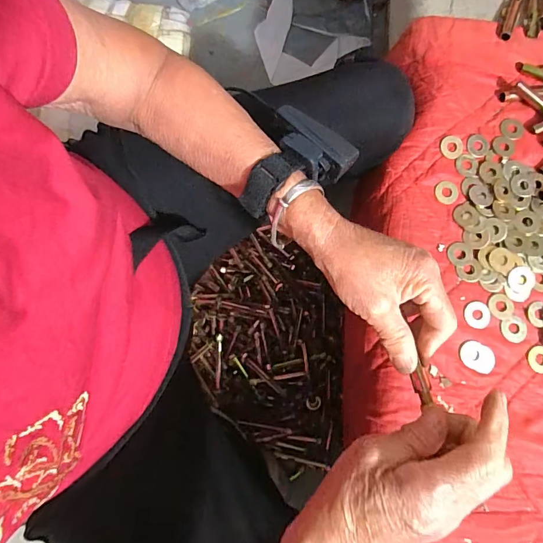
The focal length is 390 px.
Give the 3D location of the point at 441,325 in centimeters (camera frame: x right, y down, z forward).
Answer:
(12.0, 3.5, 27.4)

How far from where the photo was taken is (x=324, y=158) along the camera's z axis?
29.3cm

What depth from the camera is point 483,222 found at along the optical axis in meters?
0.379

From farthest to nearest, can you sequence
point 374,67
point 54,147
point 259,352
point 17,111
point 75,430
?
point 259,352 > point 374,67 > point 75,430 > point 54,147 > point 17,111

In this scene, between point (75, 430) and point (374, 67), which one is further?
point (374, 67)

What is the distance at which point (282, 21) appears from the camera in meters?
0.844

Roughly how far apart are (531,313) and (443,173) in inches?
6.35

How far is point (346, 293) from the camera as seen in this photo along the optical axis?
0.273 metres

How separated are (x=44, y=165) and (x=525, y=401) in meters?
0.435

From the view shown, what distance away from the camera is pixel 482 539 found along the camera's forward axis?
36.4cm

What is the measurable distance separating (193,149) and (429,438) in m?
0.262

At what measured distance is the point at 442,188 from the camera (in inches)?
15.31

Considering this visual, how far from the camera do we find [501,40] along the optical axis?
403 millimetres

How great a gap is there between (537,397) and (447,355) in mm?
91

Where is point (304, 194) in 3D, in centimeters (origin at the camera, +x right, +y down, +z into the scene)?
(2.5, -5.8, 28.1)

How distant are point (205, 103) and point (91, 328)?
17.9 cm

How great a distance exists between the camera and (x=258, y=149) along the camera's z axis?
0.288m

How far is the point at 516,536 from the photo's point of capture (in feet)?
1.187

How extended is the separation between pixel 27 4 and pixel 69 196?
0.107 meters

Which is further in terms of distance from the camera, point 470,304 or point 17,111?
point 470,304

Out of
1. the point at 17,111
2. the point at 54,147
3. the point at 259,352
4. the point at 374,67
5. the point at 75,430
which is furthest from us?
the point at 259,352

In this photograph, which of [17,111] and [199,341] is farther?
[199,341]

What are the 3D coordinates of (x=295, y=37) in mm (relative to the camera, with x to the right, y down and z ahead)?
(61, -579, 891)
